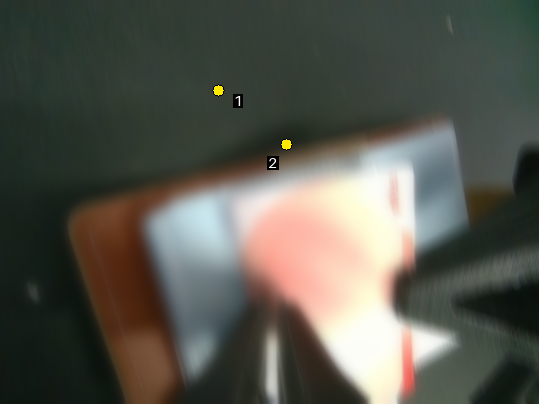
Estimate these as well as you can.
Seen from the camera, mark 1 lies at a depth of 9.7 cm.
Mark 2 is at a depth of 11.3 cm.
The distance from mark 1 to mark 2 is 2.9 cm.
